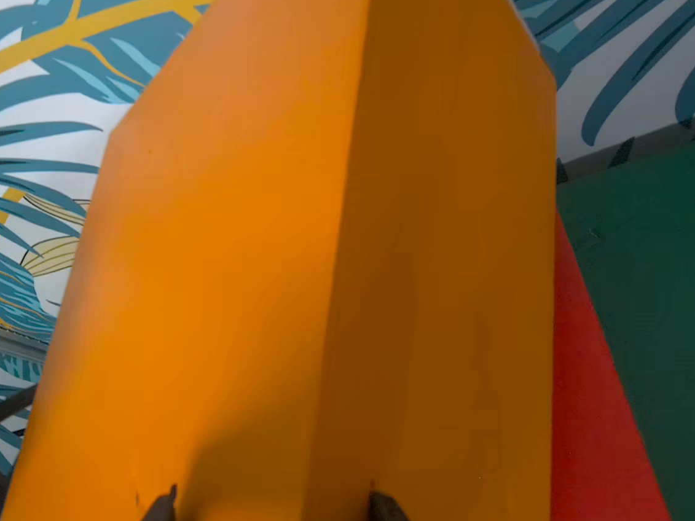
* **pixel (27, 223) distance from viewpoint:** 437 mm
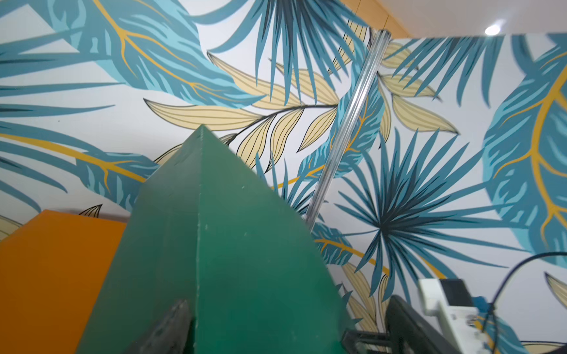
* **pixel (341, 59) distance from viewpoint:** 650 mm
